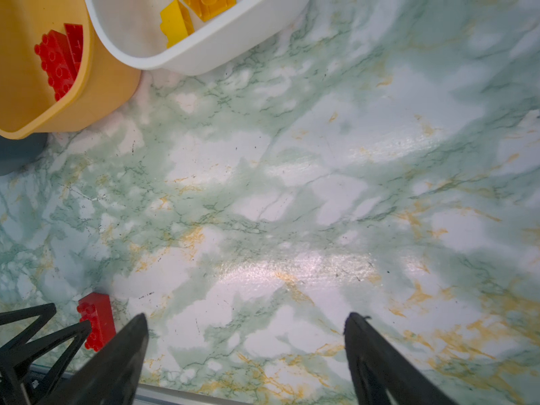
what sideways move puts the gripper in line with the white tub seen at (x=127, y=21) (millimetres)? Digits only. Count right as positive.
Answer: -88
Quick one: depth of the white tub (millimetres)? Digits only.
Answer: 175
My hand camera: how far up or down to the white tub from my aim (millimetres)? Digits only. Use signs: + is down.
Answer: -123
